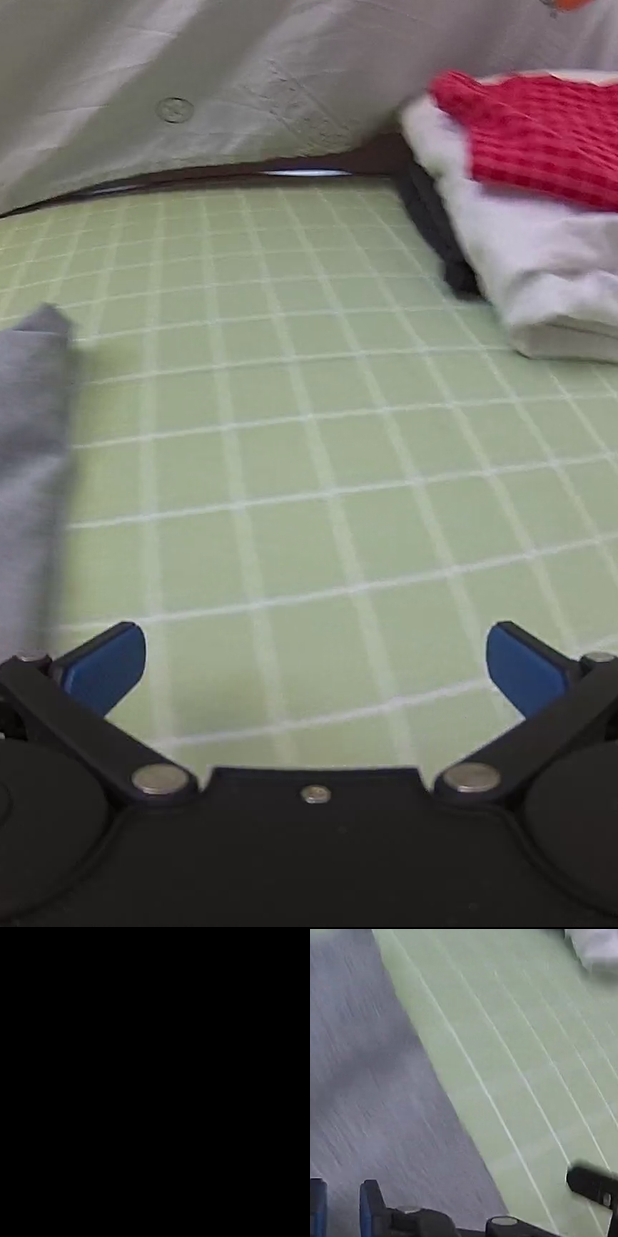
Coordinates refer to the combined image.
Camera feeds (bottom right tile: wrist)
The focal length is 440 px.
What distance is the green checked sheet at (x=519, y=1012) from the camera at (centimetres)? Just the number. 34
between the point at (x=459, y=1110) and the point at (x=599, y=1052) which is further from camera point at (x=599, y=1052)
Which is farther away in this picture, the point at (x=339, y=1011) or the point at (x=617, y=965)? point at (x=617, y=965)
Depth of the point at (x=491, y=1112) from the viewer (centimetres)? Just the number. 27
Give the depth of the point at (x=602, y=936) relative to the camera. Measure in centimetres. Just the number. 41
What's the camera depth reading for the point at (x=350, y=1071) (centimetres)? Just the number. 22
